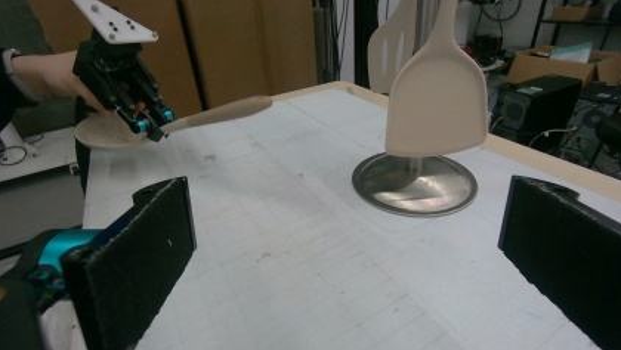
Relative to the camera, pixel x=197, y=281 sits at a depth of 29 cm.
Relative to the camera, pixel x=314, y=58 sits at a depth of 210 cm.
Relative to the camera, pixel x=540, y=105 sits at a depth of 145 cm.
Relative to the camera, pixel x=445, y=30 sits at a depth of 27 cm.
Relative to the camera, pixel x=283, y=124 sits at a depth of 58 cm.
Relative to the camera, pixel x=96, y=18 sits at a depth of 34 cm.
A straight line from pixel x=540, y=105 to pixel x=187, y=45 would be 182 cm long.
